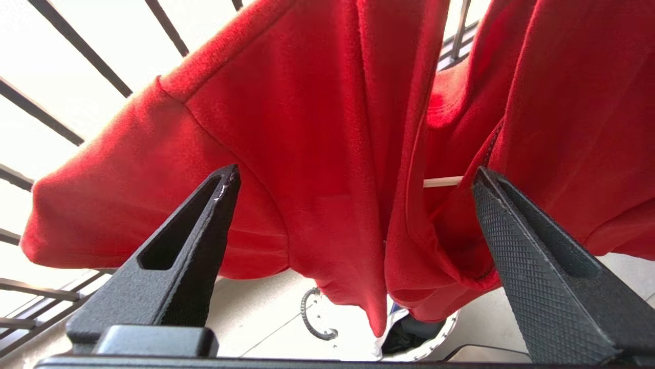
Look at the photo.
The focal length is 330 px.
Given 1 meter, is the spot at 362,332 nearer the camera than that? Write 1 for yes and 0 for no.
1
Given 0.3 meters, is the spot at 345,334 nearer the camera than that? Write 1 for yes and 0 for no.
0
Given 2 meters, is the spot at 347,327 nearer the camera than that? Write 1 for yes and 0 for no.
1
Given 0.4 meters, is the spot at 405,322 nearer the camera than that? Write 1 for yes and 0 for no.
0
